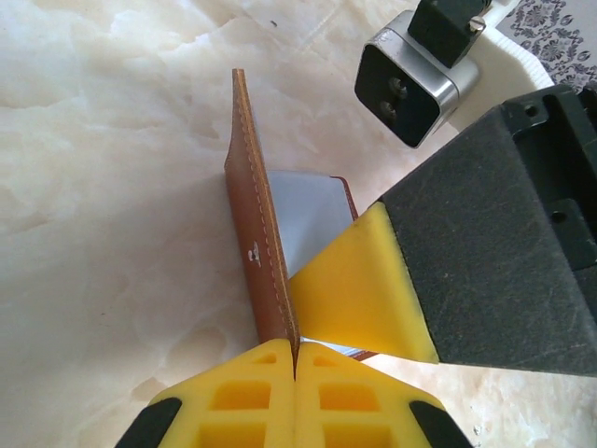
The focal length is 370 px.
Q: Which is closest to the camera between pixel (67, 51) and pixel (500, 357)?
A: pixel (500, 357)
Q: Let me know the depth of pixel (463, 425). Measure in centimetres. Roughly is fine. Spell it out.
A: twenty-four centimetres
Q: What's the camera depth reading for pixel (75, 148)? Measure in centimetres. Roughly is fine. Spell it out.
A: fourteen centimetres
Q: What's the depth to pixel (284, 435)? Measure in centimetres. Roughly is fine. Spell it out.
A: five centimetres
Q: Who's farther from the camera here, pixel (117, 37) or pixel (52, 235)?
A: pixel (117, 37)
Q: Straight-line distance, pixel (500, 357) to pixel (67, 51)? Measure in centimetres. Roughly is fine. Spell it out.
A: eighteen centimetres
Q: Find the real distance, not the image one, between pixel (117, 37) and pixel (463, 425). Measure in centimetres. Roughly is fine. Spell it out.
A: thirty centimetres
